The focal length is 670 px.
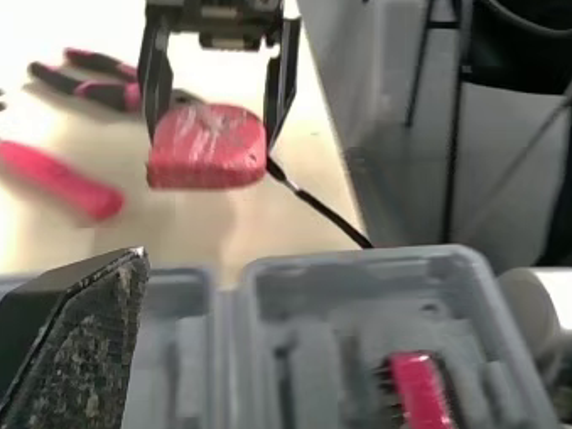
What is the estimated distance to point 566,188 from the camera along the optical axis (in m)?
0.897

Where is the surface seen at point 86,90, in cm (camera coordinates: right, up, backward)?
(-13.7, 8.5, -46.4)

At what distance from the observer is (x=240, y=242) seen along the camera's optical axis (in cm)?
34.8

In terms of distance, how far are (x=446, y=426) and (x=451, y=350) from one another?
0.133ft

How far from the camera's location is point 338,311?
0.296 meters

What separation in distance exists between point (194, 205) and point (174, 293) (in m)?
0.082

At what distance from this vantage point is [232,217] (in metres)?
0.364

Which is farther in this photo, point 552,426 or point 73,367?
point 552,426

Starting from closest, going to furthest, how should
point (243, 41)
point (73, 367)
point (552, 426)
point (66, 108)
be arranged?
point (73, 367) → point (552, 426) → point (243, 41) → point (66, 108)

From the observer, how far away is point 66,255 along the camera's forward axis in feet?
1.127

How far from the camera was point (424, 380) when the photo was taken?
0.847 ft

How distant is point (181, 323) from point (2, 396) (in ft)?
0.749

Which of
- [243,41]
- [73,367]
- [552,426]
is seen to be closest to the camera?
[73,367]

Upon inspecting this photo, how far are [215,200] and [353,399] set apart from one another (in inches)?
6.11

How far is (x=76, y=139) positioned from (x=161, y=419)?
23.3 cm

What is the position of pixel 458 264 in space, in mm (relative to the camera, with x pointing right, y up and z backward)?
(80, -23, -305)

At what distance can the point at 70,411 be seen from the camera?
0.241 ft

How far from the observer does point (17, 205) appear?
0.378m

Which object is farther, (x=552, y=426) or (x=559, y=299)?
(x=559, y=299)

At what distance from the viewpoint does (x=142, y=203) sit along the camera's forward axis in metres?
0.376

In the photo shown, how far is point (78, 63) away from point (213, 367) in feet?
1.024

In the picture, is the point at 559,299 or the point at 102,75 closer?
the point at 559,299

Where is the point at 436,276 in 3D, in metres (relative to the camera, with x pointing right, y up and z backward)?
(0.071, -0.029, -0.309)
